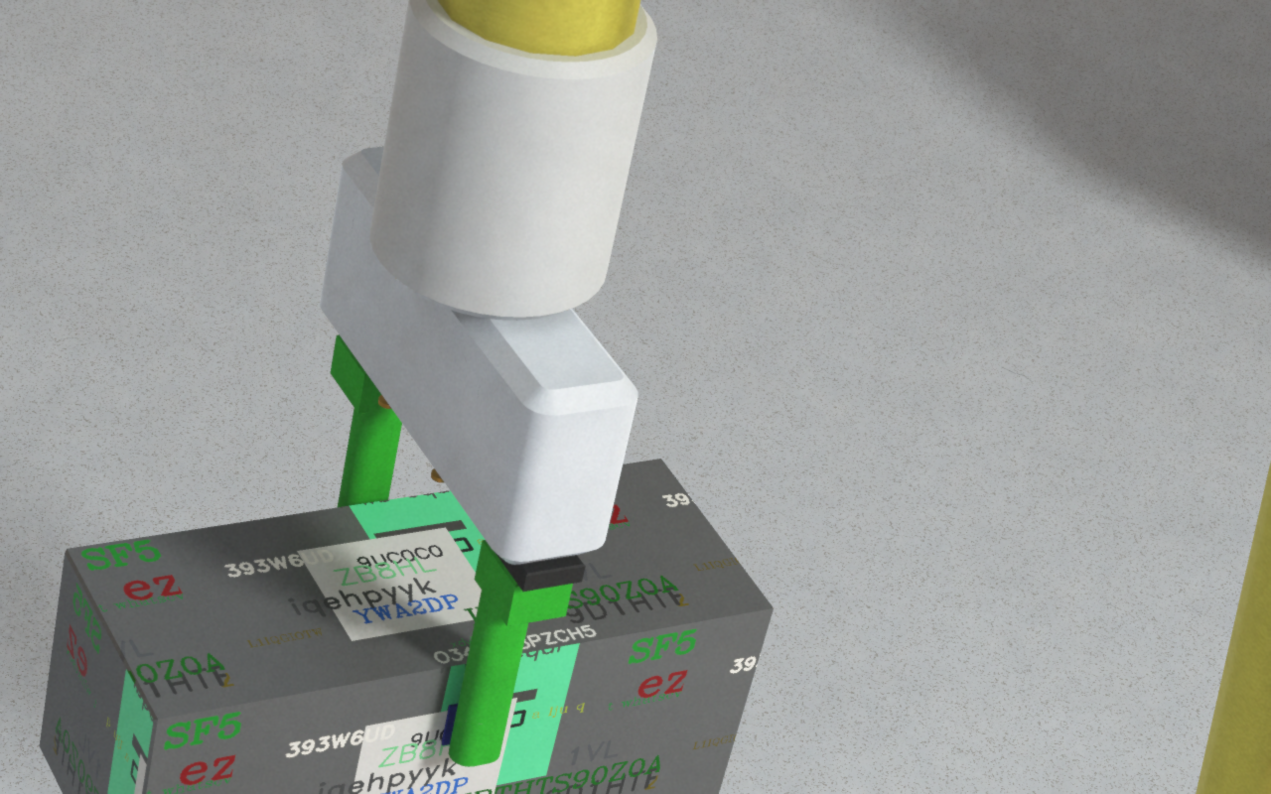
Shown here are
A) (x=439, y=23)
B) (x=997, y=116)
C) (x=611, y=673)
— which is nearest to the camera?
(x=439, y=23)

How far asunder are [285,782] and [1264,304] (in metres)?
1.036

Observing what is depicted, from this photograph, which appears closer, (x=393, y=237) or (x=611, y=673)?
(x=393, y=237)

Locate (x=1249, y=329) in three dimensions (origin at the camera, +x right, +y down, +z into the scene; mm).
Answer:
(332, -37, 1771)

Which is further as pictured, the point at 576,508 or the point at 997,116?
the point at 997,116

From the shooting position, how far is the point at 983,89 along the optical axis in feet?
6.393

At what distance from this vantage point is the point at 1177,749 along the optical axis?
1457mm

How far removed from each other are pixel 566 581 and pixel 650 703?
9.7 centimetres

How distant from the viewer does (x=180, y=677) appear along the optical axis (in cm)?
84.6

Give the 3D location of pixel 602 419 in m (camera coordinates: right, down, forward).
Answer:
(-0.008, 0.005, 0.806)

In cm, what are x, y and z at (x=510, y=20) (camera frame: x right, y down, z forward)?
(-3.0, -8.9, 77.7)

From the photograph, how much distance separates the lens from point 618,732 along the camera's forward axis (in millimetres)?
921

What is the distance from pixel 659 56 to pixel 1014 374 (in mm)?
343

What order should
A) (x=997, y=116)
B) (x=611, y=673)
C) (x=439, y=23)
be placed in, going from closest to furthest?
(x=439, y=23) → (x=611, y=673) → (x=997, y=116)

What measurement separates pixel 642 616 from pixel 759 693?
0.543m

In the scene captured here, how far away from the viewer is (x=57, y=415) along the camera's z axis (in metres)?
1.522

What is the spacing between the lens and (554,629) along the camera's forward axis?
2.926 ft

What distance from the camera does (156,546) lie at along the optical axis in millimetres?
886

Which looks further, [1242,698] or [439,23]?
[1242,698]

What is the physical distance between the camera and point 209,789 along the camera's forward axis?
2.809 feet

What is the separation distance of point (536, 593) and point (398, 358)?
0.242ft

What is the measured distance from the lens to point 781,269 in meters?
1.740

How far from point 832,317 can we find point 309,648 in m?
0.871
